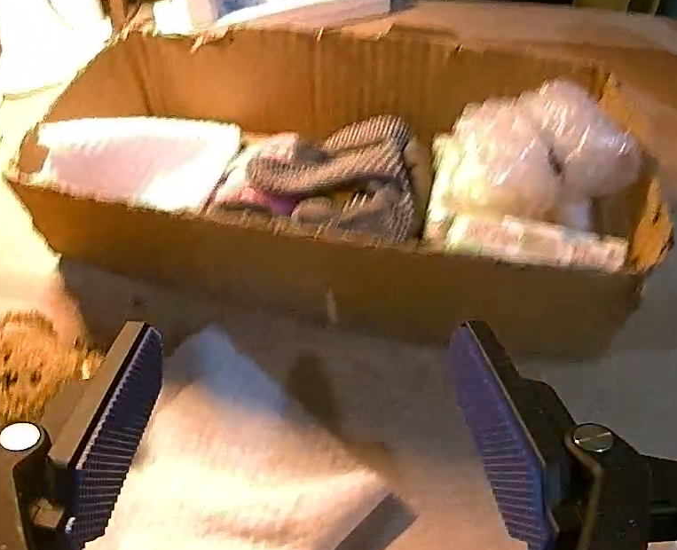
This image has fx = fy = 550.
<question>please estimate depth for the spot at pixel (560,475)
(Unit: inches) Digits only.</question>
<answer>2.9</answer>
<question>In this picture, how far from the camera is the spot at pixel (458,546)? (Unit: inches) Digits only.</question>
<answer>6.6</answer>
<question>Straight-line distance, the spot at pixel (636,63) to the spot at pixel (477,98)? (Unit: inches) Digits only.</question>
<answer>8.3</answer>
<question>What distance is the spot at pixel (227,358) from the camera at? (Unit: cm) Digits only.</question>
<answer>21.9</answer>
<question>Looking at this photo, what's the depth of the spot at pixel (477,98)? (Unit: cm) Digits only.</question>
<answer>25.6</answer>
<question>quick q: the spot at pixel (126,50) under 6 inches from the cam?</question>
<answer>no</answer>
